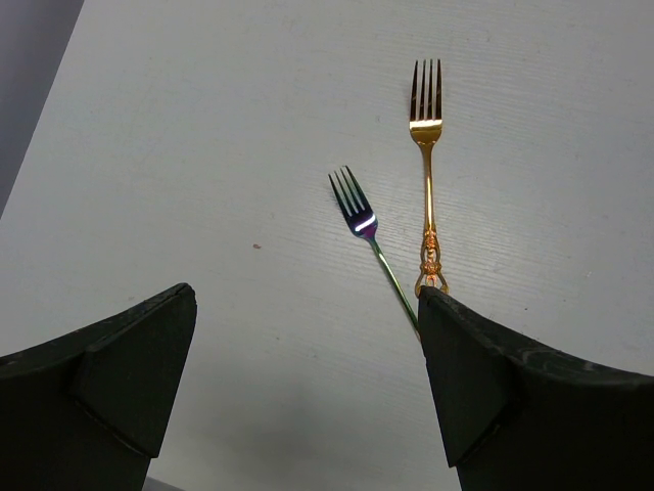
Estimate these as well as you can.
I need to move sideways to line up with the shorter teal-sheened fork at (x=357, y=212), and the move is 3.6 cm to the right.
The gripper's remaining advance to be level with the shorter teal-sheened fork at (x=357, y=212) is 15.5 cm.
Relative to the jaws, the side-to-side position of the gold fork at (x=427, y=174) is 9.5 cm to the right.
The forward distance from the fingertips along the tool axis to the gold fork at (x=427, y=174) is 18.0 cm.
